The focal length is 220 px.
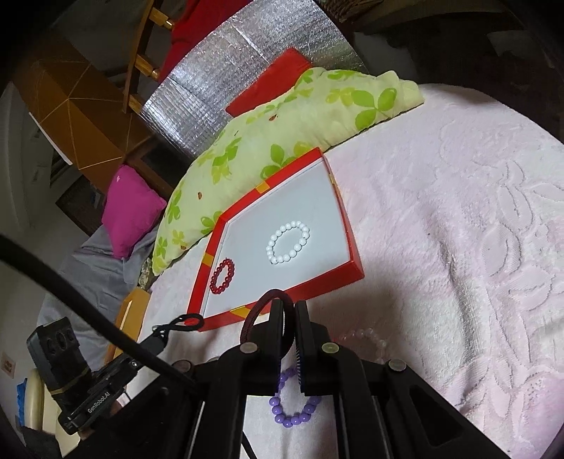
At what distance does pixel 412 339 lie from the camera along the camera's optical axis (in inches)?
5.26

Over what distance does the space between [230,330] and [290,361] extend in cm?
11.5

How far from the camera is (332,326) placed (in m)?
0.186

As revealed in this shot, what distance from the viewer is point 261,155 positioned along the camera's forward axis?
0.412m

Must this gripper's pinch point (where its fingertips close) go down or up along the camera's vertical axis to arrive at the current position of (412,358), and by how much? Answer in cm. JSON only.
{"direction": "down", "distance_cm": 4.4}

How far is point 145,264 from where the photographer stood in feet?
2.347

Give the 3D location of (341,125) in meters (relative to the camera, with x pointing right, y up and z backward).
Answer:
(0.105, 0.231, -0.352)

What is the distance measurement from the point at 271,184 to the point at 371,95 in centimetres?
27.0

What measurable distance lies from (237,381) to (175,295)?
0.477m

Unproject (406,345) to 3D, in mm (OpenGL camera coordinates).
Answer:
(92, -74, -134)

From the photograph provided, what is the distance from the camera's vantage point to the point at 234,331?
26.4 cm

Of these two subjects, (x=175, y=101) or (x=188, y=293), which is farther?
(x=175, y=101)

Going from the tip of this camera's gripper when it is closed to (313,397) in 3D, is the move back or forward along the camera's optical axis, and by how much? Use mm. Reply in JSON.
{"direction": "forward", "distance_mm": 19}

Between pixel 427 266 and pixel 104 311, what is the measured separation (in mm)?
1022

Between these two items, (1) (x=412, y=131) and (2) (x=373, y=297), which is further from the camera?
(1) (x=412, y=131)

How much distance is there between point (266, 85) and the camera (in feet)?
2.291

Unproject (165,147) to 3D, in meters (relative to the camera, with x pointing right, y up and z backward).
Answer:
(-0.671, 0.561, -0.975)

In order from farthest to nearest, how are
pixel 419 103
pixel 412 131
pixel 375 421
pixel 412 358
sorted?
pixel 419 103 > pixel 412 131 > pixel 412 358 > pixel 375 421

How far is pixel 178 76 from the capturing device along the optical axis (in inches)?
26.38

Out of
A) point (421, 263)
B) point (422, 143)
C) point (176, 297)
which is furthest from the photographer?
point (176, 297)

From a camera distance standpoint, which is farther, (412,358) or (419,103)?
(419,103)

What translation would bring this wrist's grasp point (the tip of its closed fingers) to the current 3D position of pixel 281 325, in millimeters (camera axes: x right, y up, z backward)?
(-3, -1, 29)

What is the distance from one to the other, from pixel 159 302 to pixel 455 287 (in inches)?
25.04

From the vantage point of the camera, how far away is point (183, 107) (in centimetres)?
81.0

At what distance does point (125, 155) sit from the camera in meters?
0.771

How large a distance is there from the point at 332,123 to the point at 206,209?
0.346m

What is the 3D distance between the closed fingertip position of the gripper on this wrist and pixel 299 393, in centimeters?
9.7
